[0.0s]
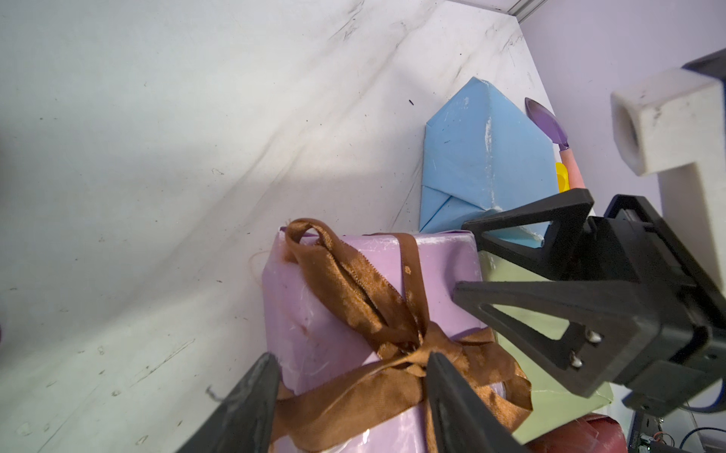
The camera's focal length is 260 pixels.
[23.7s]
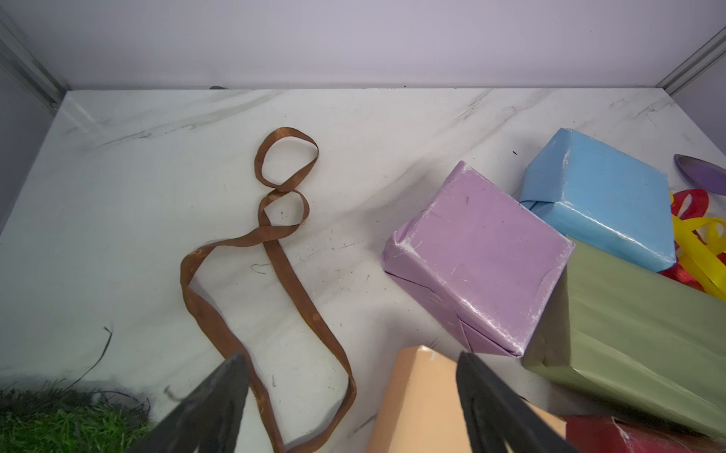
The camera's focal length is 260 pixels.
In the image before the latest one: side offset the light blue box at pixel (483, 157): Right by 109 millimetres
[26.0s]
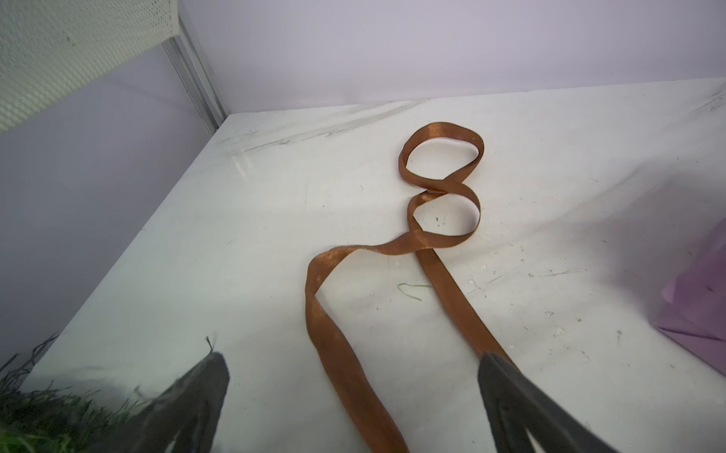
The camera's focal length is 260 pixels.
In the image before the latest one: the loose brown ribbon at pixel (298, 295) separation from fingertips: 197 millimetres
